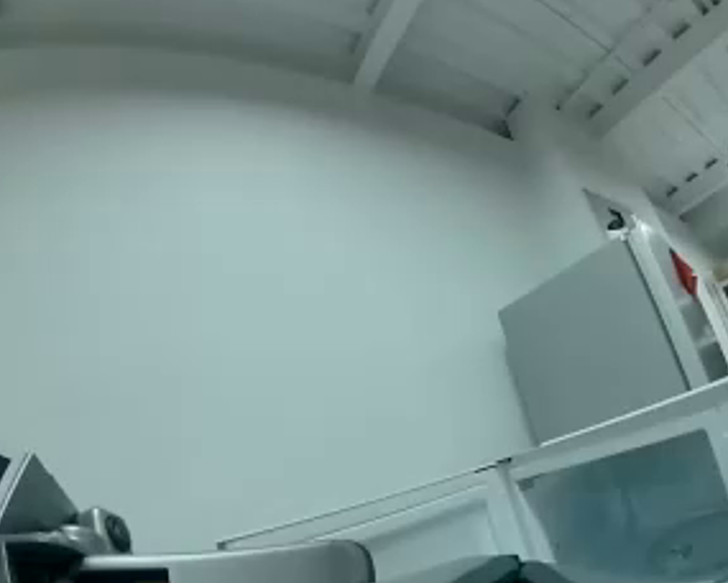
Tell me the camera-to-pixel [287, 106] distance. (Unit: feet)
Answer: 5.3 ft
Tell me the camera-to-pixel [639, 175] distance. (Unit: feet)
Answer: 8.4 ft
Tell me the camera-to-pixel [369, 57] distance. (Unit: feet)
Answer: 5.6 ft
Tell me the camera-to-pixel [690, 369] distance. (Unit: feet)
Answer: 2.2 ft
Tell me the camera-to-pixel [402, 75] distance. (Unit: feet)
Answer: 6.6 ft
